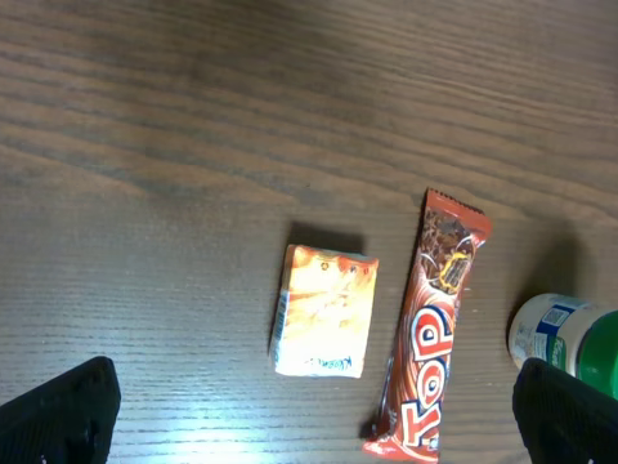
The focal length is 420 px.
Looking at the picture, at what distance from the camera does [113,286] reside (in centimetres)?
23.1

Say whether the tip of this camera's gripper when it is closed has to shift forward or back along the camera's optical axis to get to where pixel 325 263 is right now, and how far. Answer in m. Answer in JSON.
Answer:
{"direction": "forward", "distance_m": 0.142}

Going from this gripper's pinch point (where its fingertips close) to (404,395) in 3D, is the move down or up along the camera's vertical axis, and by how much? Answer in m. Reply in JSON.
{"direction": "down", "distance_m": 0.069}

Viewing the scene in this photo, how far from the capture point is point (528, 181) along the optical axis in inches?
12.10

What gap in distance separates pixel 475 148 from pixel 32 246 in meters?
0.281

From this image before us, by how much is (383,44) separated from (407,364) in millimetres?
206

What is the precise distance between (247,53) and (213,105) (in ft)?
0.123

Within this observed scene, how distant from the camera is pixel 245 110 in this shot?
247 mm

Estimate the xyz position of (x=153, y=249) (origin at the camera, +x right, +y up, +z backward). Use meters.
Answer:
(-0.087, -0.010, -0.236)

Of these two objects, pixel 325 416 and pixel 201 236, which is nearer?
pixel 201 236

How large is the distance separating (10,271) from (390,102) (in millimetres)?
240

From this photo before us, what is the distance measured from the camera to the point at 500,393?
0.311 metres

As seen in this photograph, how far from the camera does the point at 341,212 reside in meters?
0.267

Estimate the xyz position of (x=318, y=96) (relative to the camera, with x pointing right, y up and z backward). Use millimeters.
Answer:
(6, 84, -259)

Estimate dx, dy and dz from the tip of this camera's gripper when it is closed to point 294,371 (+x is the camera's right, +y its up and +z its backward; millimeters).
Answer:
(-9, -46, -145)

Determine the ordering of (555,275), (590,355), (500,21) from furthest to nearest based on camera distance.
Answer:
(555,275)
(500,21)
(590,355)

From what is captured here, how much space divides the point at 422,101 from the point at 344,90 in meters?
0.056

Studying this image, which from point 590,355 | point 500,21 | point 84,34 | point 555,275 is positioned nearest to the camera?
point 84,34

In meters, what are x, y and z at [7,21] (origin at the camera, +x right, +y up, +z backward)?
(-0.153, 0.107, -0.211)

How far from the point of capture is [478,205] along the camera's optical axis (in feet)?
0.972

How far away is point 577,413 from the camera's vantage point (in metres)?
0.072

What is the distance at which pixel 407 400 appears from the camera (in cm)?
26.2

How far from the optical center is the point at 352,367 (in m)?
0.246

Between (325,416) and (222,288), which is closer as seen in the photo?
(222,288)

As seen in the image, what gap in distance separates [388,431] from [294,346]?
0.092 meters

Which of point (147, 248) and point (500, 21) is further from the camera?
point (500, 21)

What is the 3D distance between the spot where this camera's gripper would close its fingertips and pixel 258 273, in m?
0.162
